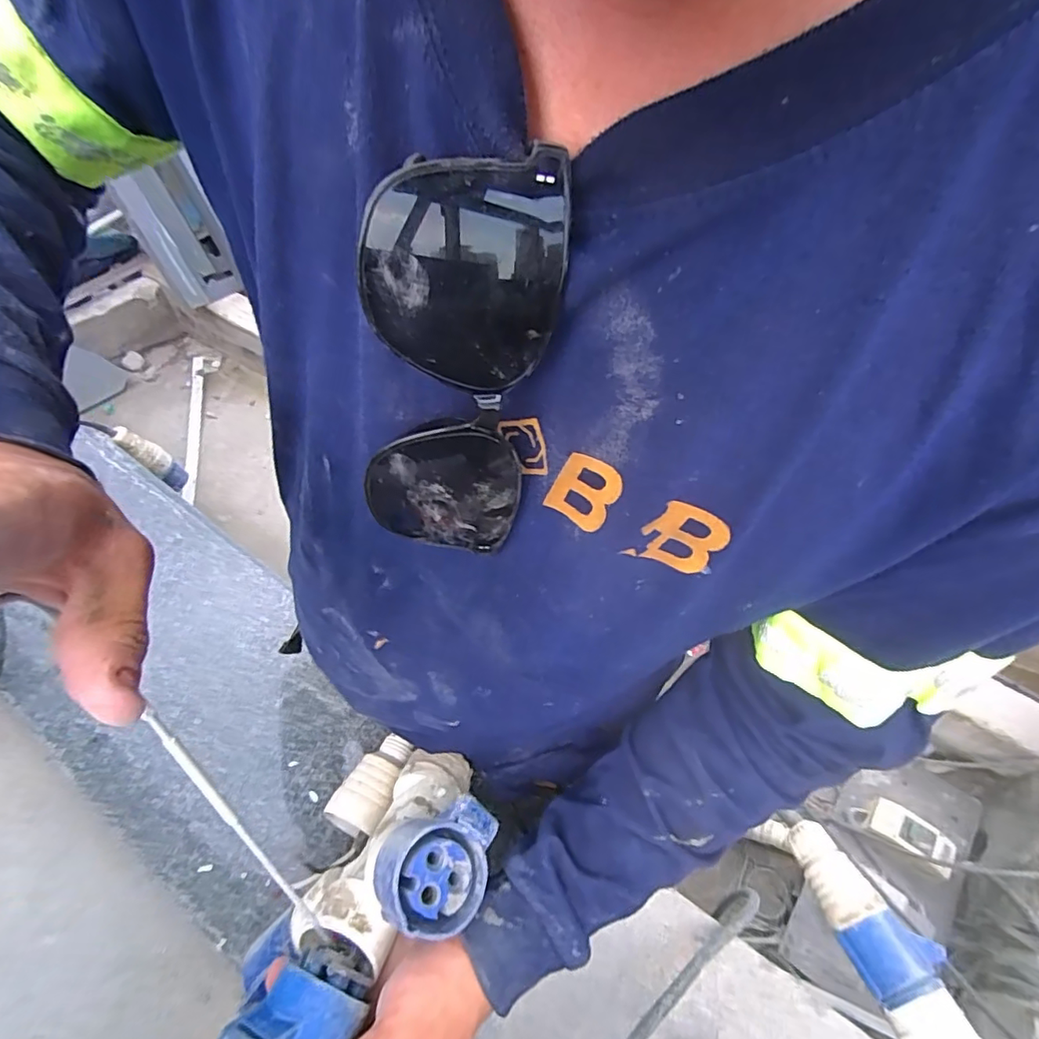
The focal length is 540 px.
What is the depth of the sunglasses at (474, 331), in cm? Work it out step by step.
Edges: (467, 158), (467, 551)
Actual size ≈ 12.8 cm
Size in the image = 551 - 158 = 393 px
Depth = focal length × actual size / size in the image = 540 × 12.8 / 393 = 17.6 cm
